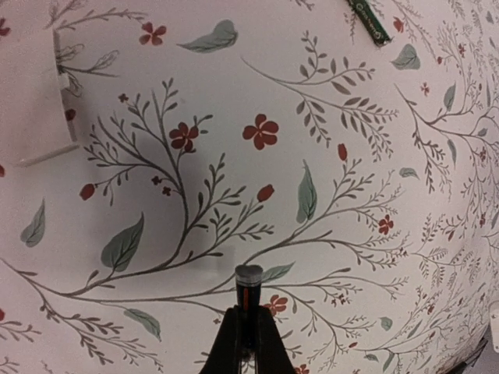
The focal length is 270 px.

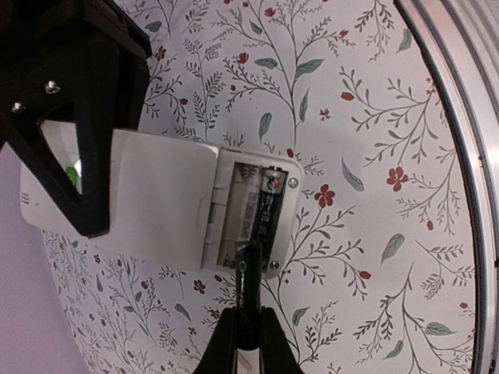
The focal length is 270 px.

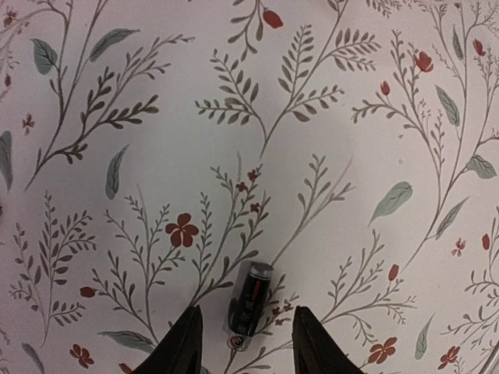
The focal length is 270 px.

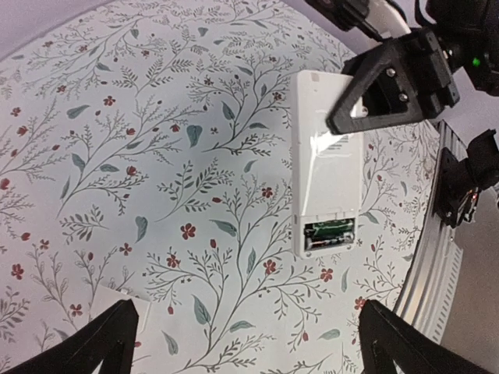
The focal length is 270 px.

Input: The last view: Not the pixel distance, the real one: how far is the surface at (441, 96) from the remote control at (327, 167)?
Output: ~110 millimeters
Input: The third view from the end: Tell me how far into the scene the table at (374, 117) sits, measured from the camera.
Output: The depth is 198 millimeters.
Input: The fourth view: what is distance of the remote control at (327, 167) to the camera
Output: Its depth is about 178 millimeters.
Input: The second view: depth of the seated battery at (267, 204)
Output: Estimated at 105 millimeters.
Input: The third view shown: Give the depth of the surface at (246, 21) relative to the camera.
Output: Estimated at 105 millimeters.
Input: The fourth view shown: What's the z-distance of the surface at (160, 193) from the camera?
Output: About 280 millimeters from the camera.
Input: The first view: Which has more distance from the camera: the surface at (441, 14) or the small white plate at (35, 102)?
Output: That would be the surface at (441, 14).
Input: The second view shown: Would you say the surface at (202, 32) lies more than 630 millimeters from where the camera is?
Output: no
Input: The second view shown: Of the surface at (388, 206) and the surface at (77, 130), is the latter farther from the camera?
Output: no
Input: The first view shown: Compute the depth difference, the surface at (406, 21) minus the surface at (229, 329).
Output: The surface at (406, 21) sits 66 millimeters further back.
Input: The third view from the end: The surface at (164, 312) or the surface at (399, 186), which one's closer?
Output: The surface at (399, 186) is the nearer one.
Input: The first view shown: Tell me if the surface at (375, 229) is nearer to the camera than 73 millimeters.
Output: no
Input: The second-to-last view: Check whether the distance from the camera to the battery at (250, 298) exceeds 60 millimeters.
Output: yes
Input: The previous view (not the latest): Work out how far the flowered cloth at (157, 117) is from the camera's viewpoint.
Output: Roughly 106 millimeters.
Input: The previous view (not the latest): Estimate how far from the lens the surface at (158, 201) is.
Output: The depth is 108 millimeters.
